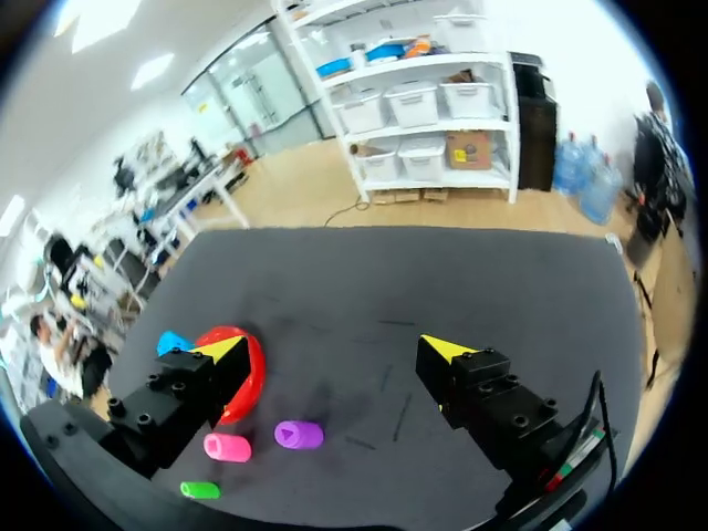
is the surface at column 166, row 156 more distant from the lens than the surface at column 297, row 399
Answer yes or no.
yes

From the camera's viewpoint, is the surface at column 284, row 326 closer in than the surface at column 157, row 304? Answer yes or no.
yes

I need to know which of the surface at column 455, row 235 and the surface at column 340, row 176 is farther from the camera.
the surface at column 340, row 176

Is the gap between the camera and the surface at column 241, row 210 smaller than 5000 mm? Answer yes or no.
yes

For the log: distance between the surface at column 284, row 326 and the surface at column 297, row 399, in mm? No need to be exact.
120 mm

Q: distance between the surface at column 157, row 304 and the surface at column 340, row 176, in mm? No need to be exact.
1953 mm

